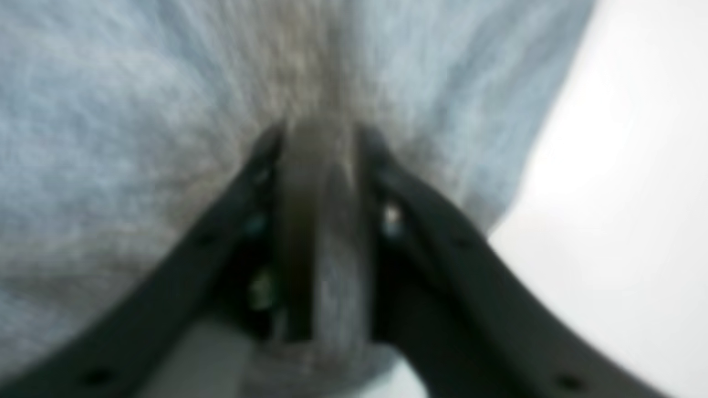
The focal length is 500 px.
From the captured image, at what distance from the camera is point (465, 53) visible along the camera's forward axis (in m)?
0.153

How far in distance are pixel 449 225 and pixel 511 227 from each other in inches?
4.45

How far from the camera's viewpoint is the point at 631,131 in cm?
18.9

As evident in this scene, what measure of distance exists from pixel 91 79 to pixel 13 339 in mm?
80

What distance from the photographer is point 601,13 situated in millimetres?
170

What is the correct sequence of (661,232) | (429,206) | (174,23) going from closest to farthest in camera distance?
1. (429,206)
2. (174,23)
3. (661,232)

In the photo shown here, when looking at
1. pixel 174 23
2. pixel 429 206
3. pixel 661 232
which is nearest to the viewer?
pixel 429 206

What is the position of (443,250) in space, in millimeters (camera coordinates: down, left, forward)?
(8, -14, 80)

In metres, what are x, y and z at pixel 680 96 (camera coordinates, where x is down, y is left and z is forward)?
(-0.037, -0.119, 0.188)

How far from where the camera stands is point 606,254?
0.660 feet

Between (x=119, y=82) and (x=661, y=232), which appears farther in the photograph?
(x=661, y=232)

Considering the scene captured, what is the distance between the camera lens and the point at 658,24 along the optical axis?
179mm

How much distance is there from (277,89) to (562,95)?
0.324 ft

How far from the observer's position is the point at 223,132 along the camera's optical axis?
14.7cm

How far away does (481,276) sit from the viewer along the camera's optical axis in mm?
75

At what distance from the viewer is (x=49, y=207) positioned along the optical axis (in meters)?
0.148

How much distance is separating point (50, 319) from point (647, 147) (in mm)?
213

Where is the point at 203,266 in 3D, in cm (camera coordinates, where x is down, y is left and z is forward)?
(1.0, 2.3, 7.6)

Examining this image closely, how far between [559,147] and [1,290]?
0.191m

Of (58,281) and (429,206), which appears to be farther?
(58,281)

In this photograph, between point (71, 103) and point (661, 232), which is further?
point (661, 232)

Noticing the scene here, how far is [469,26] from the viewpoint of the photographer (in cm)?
15.2

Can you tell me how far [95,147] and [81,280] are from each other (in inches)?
1.60
